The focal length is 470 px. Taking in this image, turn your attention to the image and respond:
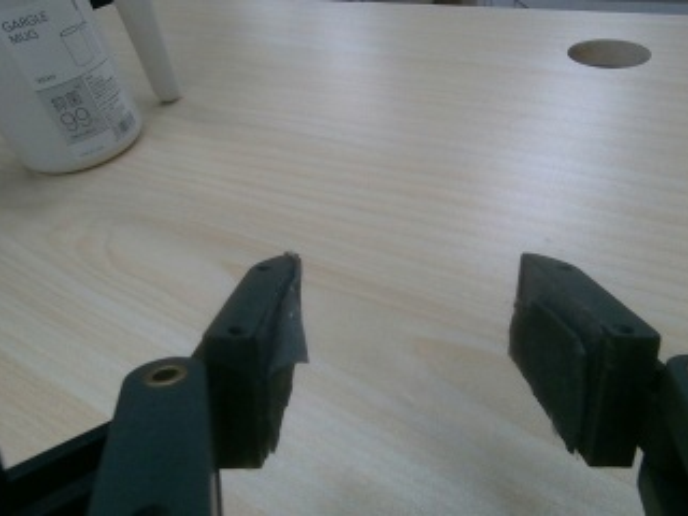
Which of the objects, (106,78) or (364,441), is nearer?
(364,441)

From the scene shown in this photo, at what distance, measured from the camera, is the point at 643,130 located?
21.8 centimetres

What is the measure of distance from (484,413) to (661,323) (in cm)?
6.5

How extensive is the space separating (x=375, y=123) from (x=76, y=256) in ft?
0.53

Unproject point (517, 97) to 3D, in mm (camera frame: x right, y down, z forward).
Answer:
(98, -91, 259)

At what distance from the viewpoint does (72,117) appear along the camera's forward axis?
0.24m

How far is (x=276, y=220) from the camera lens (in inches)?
8.27

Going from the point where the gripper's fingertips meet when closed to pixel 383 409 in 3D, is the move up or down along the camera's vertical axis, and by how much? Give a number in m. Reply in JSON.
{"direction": "down", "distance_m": 0.036}

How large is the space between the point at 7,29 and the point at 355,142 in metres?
0.16

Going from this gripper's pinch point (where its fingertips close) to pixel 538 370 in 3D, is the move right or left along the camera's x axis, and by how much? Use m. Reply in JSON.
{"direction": "right", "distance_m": 0.022}

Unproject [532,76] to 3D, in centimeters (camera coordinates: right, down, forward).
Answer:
(11.4, -11.0, 27.6)

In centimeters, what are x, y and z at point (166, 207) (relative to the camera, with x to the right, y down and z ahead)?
(-8.5, -2.4, 23.0)

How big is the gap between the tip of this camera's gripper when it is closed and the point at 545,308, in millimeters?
37

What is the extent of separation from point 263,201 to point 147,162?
0.283ft

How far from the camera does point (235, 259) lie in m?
0.20

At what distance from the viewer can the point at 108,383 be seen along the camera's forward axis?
16.0cm

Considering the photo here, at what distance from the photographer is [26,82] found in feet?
0.75

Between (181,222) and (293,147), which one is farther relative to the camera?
(293,147)

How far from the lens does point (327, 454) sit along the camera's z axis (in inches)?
5.14

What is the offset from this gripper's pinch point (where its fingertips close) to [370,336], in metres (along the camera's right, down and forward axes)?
(-0.005, 0.018, 0.045)

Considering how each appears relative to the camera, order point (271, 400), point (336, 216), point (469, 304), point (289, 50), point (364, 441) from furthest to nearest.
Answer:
point (289, 50), point (336, 216), point (469, 304), point (364, 441), point (271, 400)

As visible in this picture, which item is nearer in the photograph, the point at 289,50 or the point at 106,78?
the point at 106,78

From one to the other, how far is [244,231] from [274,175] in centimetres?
4.2

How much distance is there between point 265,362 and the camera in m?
0.07

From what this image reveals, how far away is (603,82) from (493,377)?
0.21 m

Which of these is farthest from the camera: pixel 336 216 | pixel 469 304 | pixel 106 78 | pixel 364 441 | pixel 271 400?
pixel 106 78

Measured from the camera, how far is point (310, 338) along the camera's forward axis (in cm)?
16.0
